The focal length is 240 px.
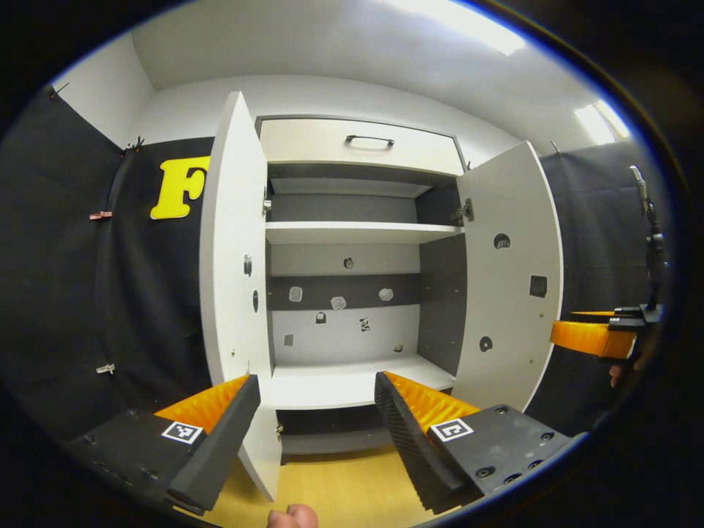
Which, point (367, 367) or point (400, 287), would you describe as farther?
point (400, 287)

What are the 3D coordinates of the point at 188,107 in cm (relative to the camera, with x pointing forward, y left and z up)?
(73.2, 79.7, 95.9)

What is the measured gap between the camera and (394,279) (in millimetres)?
791

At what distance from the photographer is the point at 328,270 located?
2.452 ft

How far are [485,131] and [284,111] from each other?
130.8 centimetres

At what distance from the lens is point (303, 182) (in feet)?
1.953

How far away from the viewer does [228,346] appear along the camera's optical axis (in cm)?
19.7

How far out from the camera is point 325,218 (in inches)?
29.23

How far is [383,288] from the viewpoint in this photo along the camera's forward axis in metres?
0.781

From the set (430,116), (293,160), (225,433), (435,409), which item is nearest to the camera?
(225,433)

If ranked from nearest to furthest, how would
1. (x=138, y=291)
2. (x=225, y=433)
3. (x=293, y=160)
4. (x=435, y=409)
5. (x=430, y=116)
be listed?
(x=225, y=433)
(x=435, y=409)
(x=293, y=160)
(x=138, y=291)
(x=430, y=116)

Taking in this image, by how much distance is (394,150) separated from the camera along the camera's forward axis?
489 mm

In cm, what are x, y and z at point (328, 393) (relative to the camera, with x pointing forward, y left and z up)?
(50.4, 4.7, -36.7)

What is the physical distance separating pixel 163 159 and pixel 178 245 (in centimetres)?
47.3

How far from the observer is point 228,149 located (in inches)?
7.52

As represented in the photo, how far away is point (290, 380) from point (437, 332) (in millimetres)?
472

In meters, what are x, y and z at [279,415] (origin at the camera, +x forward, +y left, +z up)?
(0.556, 0.200, -0.531)

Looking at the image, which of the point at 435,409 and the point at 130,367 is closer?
the point at 435,409

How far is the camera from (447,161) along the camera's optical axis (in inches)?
20.33

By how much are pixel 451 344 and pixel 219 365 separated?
0.603m

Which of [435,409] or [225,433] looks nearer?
[225,433]

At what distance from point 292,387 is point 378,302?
1.344 ft

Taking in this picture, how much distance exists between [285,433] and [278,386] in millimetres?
171
